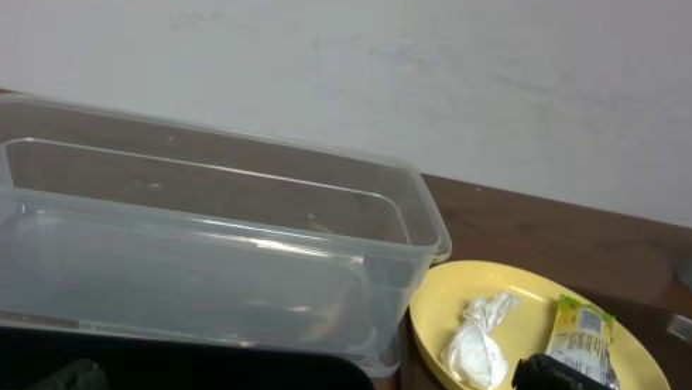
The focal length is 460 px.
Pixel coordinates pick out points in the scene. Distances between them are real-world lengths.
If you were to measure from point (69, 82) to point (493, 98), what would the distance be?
53.6cm

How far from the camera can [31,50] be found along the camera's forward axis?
549mm

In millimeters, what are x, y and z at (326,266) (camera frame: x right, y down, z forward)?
(-12, 43, 272)

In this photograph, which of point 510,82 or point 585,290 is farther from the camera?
point 510,82

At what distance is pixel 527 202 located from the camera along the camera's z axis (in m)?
0.625

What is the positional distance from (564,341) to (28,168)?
433 mm

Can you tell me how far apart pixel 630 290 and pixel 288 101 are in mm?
434

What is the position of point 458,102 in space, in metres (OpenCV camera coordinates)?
(0.137, -0.114, 0.589)

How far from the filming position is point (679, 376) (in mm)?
383

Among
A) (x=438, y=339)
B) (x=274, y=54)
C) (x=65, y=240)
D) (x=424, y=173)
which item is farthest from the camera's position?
(x=424, y=173)

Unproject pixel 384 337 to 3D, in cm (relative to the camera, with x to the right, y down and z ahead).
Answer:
(2.6, 9.7, 31.1)

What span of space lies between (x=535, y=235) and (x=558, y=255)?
37 millimetres

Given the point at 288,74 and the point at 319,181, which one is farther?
the point at 288,74

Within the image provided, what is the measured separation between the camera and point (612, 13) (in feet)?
1.798

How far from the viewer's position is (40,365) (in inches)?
9.17

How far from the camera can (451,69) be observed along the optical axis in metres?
0.571

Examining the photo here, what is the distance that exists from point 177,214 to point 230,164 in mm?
131

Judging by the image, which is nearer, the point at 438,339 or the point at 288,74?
the point at 438,339

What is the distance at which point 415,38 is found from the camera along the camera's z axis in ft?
1.814

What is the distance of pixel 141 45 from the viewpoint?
1.802 ft

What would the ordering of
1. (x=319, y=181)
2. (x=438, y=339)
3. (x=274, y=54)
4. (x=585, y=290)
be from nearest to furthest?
(x=438, y=339)
(x=319, y=181)
(x=585, y=290)
(x=274, y=54)

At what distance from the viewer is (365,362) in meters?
0.311
